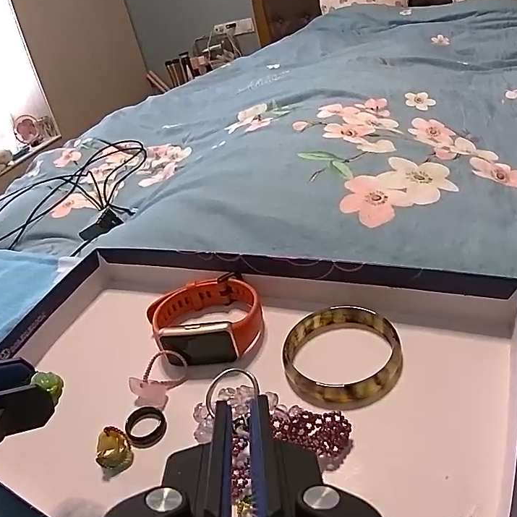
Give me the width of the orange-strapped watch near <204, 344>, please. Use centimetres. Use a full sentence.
A grasp on the orange-strapped watch near <204, 344> requires a jaw opening of about 6.2 centimetres.
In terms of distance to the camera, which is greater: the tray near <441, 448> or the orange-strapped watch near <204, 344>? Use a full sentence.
From the camera's viewpoint, the farther of the tray near <441, 448> and the orange-strapped watch near <204, 344> is the orange-strapped watch.
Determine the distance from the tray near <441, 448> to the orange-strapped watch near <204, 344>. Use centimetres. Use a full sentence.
The tray near <441, 448> and the orange-strapped watch near <204, 344> sit about 13.4 centimetres from each other.
